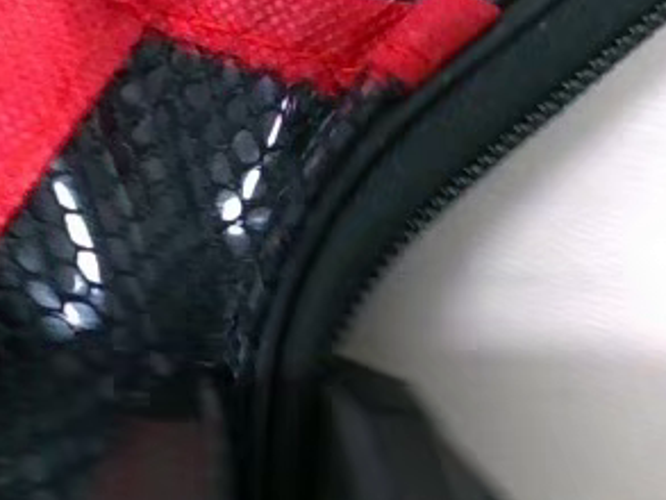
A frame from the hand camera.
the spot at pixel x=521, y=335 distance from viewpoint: 10.5 cm
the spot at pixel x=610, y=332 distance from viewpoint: 10.4 cm
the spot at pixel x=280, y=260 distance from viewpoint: 8.8 cm
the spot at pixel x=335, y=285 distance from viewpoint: 8.9 cm
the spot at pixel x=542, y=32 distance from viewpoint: 8.5 cm
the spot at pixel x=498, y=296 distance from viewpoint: 10.6 cm
